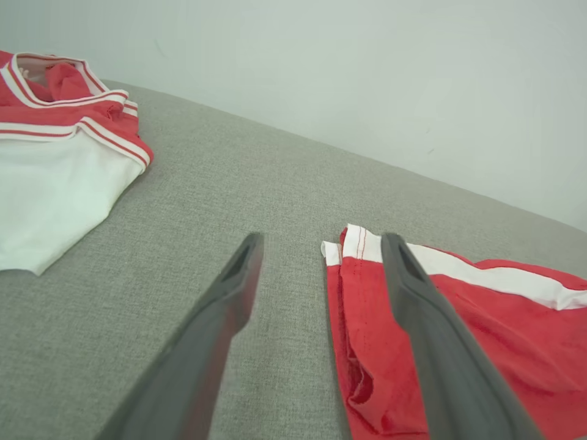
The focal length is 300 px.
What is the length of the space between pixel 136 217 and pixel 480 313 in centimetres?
25.4

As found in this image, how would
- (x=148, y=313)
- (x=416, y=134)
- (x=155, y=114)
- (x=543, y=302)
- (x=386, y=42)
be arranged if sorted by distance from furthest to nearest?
(x=416, y=134) > (x=386, y=42) > (x=155, y=114) > (x=543, y=302) > (x=148, y=313)

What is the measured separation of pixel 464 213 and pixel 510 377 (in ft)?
0.817

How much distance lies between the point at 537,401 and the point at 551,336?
6.6cm

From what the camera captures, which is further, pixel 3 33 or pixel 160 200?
pixel 3 33

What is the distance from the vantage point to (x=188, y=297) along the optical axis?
0.190 meters

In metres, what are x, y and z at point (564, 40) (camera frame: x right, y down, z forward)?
(0.489, -0.325, 0.475)

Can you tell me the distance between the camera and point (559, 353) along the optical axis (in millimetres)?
205

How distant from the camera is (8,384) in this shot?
5.61 inches

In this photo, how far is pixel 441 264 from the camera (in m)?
0.241

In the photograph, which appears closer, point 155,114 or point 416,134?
point 155,114

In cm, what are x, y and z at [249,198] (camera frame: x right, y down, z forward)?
(-3.9, -1.9, 26.9)

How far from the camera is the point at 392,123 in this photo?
1.917ft

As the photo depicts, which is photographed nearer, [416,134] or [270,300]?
[270,300]

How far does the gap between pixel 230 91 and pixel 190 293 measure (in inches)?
18.54

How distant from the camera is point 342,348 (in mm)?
187

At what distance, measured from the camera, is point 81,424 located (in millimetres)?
141

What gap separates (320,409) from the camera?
0.169 m

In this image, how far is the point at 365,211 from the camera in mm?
306

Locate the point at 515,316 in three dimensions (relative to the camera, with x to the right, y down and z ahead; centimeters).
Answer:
(17.6, 7.7, 22.3)

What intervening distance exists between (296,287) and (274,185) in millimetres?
117

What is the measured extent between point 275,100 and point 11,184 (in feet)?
1.476

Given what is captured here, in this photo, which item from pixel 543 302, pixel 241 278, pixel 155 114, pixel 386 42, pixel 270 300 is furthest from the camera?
pixel 386 42
